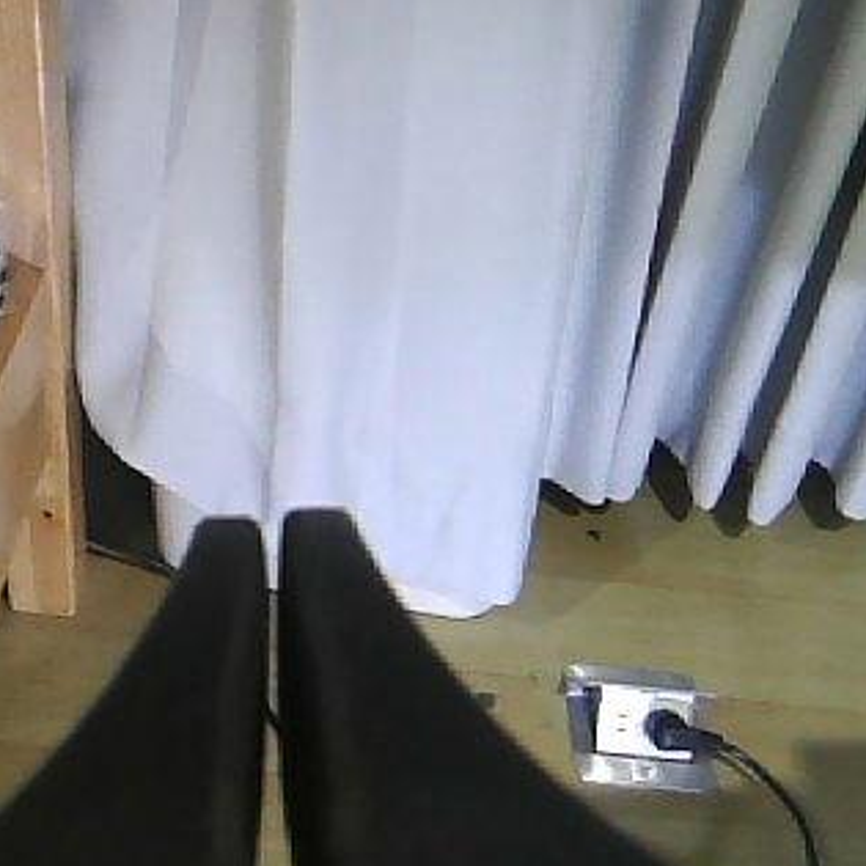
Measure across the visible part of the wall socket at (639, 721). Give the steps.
Actual span ≈ 10.4 cm
Opposite edges: (635, 787), (643, 670)
Span in the image = √((643 − 635)² + (787 − 670)²) = 117 px
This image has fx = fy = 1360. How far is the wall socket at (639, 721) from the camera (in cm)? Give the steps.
Depth = focal length × actual span ÷ span in the image = 1360 × 10.4 ÷ 117 = 120.9 cm
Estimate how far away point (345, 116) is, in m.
1.024
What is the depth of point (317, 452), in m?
1.149
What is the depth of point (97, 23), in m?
1.046
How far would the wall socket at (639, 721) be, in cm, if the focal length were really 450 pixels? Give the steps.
Depth = focal length × actual span ÷ span in the image = 450 × 10.4 ÷ 117 = 40.0 cm
